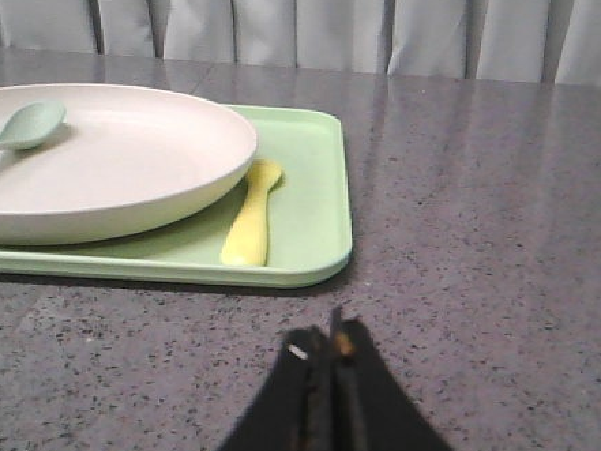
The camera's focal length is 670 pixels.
Q1. When you look at this photo, can you tell me which of the two, the surface at x=38, y=374 or the surface at x=316, y=44, is positioned farther away from the camera that took it?
A1. surface at x=316, y=44

Q2. Depth-wise, which is further back, the surface at x=241, y=32 or the surface at x=567, y=300?
A2. surface at x=241, y=32

Q3. please estimate depth for the surface at x=292, y=81
Use inches. Number only.
A3. 26.8

Q4. Tell me how far into the scene the surface at x=543, y=427 sits, measured from the camera. Use inches. Number only.
A4. 9.6

Q5. I want to know how far the surface at x=48, y=365 is from the camera. Use inches. Number only.
A5. 10.3

Q6. Quick check: how far is the surface at x=543, y=427 from the surface at x=567, y=300 in inches? Number only.
A6. 3.8

Q7. I'd like to know the distance between the surface at x=292, y=81 and the surface at x=241, y=32. Use inches. Number only.
A7. 4.1

